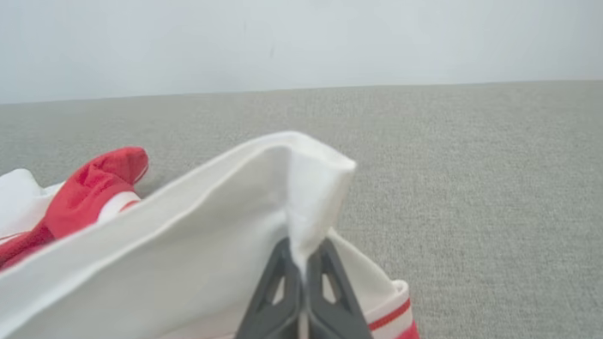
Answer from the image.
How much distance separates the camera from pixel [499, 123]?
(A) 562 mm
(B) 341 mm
B
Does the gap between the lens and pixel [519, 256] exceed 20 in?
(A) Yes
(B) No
B
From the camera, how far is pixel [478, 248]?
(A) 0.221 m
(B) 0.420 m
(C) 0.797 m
A
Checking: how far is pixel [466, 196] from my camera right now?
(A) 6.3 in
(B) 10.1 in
B
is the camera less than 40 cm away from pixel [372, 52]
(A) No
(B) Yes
A
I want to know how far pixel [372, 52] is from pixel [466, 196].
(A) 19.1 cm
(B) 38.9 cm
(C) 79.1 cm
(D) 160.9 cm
B
